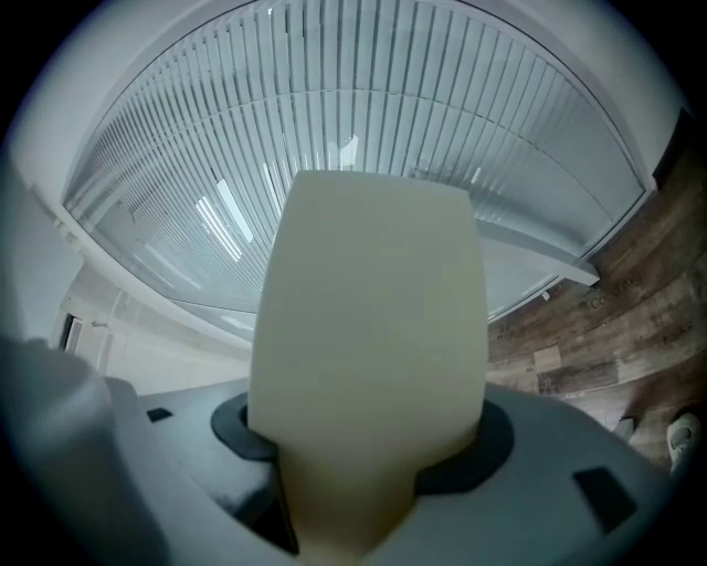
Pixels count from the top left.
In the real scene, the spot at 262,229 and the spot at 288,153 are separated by 206 millimetres, point to point.
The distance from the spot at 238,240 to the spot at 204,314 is 1355 millimetres.
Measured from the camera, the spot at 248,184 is 264 millimetres away.
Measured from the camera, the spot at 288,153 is 222 millimetres away.
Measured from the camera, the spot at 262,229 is 369 millimetres away.
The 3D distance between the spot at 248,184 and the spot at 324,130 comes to 181 millimetres.
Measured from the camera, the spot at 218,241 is 405 millimetres away.
